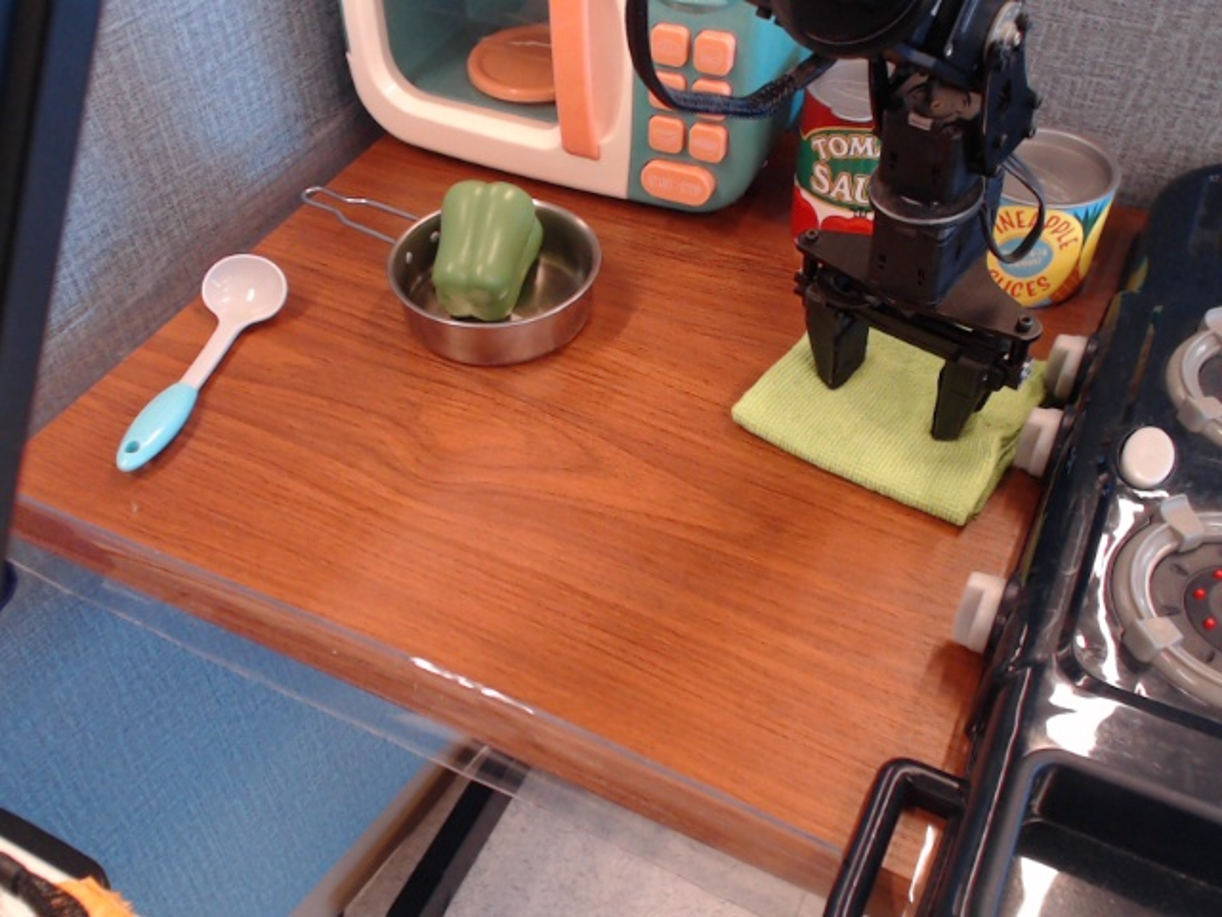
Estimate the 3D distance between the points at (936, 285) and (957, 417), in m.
0.060
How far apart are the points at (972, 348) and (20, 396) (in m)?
0.362
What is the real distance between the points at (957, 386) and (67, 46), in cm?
37.0
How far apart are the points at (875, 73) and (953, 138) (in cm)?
3.4
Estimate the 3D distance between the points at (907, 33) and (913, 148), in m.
0.096
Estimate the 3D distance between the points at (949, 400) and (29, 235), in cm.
37.5
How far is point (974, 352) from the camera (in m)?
0.440
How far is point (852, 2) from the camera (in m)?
0.281
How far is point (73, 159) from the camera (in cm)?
14.4
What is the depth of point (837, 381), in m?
0.504
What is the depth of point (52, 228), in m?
0.146
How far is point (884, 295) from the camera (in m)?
0.446
